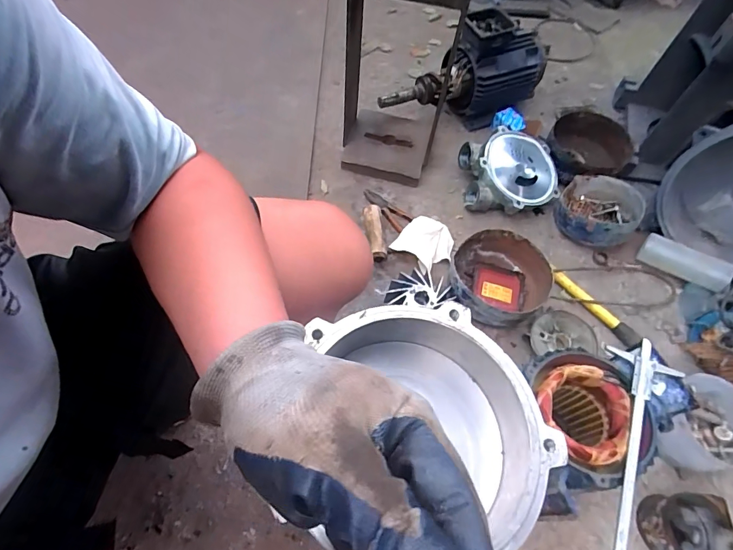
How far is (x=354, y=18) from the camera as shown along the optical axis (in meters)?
0.787

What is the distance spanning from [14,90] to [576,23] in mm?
1606

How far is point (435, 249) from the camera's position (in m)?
0.931

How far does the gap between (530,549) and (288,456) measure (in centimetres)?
69.1

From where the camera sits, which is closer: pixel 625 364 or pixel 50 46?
pixel 50 46

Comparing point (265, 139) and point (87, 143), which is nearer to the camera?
point (87, 143)

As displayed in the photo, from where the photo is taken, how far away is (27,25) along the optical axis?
0.653ft

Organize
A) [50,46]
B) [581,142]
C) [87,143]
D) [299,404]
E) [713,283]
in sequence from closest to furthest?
[299,404]
[50,46]
[87,143]
[713,283]
[581,142]

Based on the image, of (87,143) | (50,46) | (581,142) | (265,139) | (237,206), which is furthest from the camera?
(265,139)

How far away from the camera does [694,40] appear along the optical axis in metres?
1.001

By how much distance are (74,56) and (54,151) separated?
0.184 feet

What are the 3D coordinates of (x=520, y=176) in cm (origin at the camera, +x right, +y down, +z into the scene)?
(35.2, -22.8, 96.9)

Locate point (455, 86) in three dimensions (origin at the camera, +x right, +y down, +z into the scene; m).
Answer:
(0.216, -0.466, 1.031)

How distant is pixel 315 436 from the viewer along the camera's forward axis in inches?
6.45

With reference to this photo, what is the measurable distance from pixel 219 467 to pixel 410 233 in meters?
0.603

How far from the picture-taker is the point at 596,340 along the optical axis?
0.854 meters

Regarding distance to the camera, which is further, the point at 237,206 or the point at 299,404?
the point at 237,206

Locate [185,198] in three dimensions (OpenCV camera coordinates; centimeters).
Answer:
(-13.6, -5.7, 30.2)

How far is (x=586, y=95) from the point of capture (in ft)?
4.097

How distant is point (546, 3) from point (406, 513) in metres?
1.627

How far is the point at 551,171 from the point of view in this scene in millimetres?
995

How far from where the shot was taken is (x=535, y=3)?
1356 millimetres

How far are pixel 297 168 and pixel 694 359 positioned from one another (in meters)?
0.988
